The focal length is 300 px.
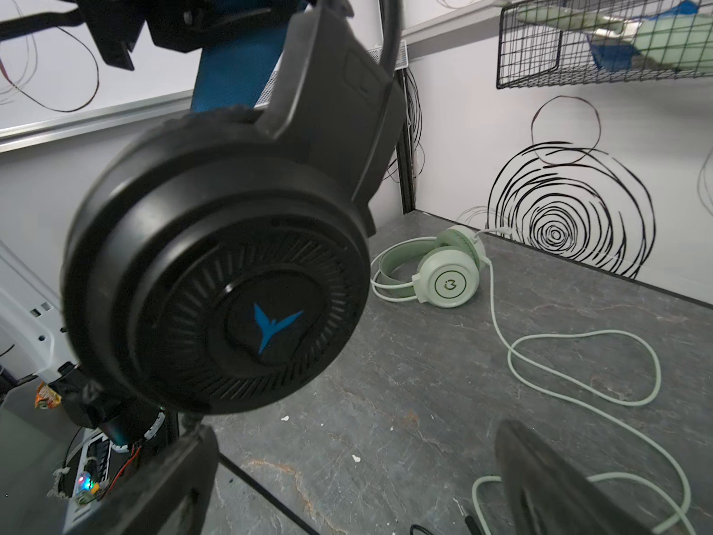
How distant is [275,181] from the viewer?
0.08 m

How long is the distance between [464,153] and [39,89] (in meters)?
0.83

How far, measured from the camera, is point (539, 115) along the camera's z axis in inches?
22.54

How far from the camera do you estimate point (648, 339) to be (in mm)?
405

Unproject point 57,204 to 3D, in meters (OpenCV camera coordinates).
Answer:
(-0.544, -0.108, 0.540)

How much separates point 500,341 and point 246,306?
0.45 meters

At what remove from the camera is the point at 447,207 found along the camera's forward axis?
860 mm

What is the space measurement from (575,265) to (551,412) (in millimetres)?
317

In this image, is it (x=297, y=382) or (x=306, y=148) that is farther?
(x=297, y=382)

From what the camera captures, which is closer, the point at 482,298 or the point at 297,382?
the point at 297,382

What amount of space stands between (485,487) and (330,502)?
16.3cm

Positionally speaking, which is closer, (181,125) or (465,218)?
(181,125)

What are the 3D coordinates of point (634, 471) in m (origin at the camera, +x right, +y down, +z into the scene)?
(0.272, 0.187, 0.294)

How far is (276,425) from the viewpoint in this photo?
410 mm

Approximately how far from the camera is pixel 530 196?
2.114 ft

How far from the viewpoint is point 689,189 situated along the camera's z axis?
1.436 ft

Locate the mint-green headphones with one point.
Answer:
(447,273)

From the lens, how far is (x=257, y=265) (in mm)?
83
